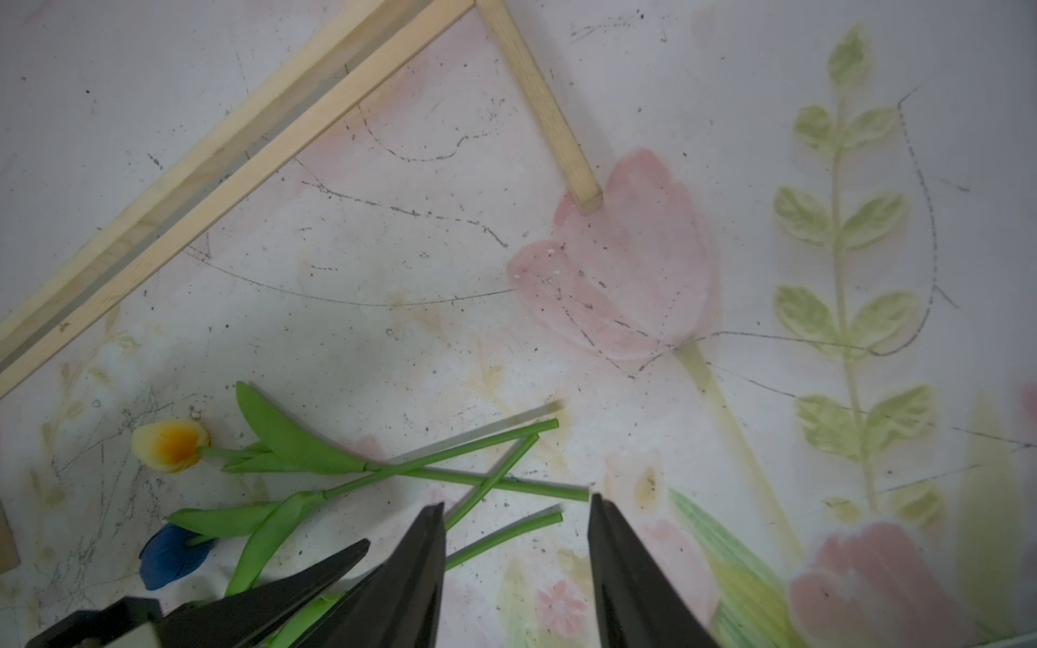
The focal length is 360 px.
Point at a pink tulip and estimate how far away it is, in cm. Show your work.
Location: (613, 282)
Endpoints: (562, 200), (690, 335)
Size in pixels = √((690 − 562)² + (335 − 200)²) = 186 px
Physical size ≈ 9.6 cm
Distance = focal length × physical size ÷ size in pixels = 360 × 9.6 ÷ 186 = 18.6 cm
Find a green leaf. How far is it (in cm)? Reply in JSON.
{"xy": [805, 219], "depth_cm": 17.4}
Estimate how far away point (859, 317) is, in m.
0.169
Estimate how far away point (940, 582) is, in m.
0.162
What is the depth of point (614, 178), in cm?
19.6
